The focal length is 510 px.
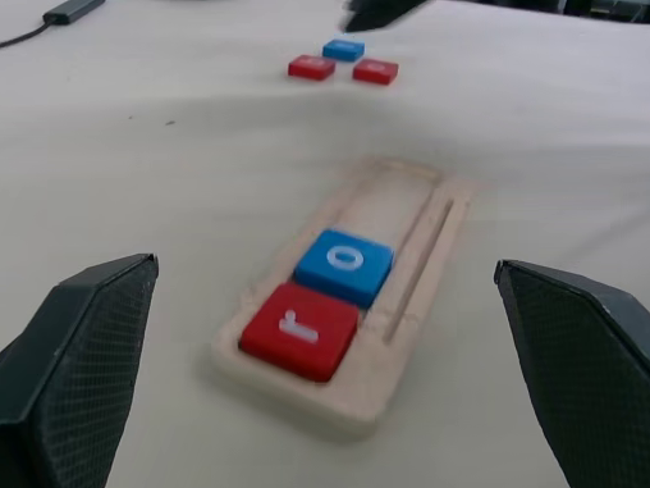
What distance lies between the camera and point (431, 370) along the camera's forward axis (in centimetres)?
18.2

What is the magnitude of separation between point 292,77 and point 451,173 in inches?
6.85

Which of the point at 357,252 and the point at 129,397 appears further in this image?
the point at 357,252

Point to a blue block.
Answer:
(343, 49)

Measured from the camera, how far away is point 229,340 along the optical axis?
0.568ft

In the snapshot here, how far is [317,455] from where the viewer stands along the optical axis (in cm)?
14.8

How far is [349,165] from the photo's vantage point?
29.0cm

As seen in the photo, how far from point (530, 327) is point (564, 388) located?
1.5 centimetres

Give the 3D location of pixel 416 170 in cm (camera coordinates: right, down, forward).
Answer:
(5.2, -4.2, 29.2)

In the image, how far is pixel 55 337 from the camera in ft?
0.207

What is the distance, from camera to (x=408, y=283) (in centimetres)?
20.7

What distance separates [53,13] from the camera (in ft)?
1.479

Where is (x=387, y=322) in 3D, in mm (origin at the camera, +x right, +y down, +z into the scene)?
(22, 29, 186)

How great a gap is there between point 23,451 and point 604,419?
0.244 feet

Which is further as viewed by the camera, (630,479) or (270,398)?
(270,398)

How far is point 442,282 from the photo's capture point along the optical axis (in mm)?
219

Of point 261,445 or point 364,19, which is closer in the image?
point 261,445

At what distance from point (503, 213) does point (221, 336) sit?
16.1 centimetres
